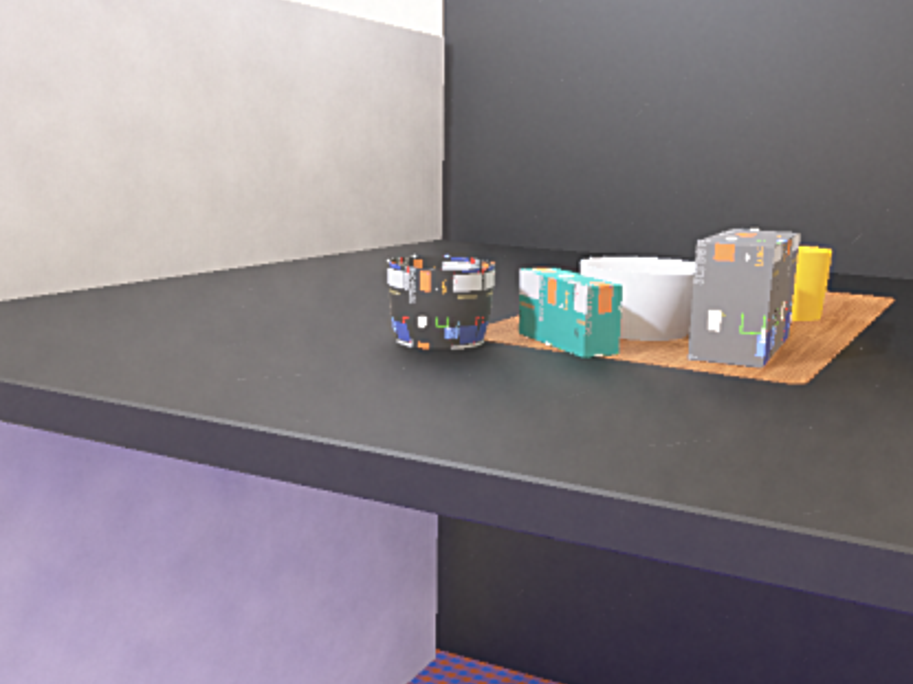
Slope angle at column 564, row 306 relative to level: 90°
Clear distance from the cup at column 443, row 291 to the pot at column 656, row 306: 84 mm
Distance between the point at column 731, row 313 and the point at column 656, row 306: 84 mm
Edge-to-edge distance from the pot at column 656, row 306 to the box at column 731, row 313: 8 mm
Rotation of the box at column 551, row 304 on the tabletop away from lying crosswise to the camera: 64°
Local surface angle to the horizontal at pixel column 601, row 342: 90°
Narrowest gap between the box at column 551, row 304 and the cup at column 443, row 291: 30 mm
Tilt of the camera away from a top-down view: 79°
